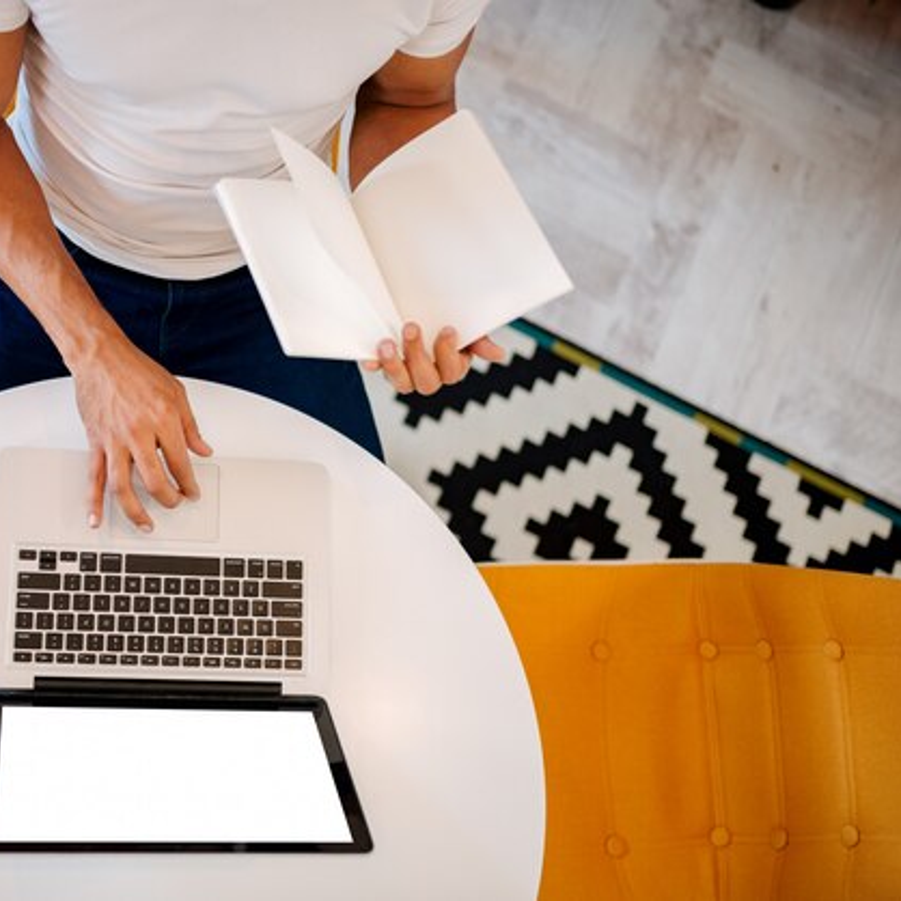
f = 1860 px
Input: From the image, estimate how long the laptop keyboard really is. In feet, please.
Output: 0.9 ft or so.
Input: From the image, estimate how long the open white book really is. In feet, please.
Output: 0.9 ft or so.
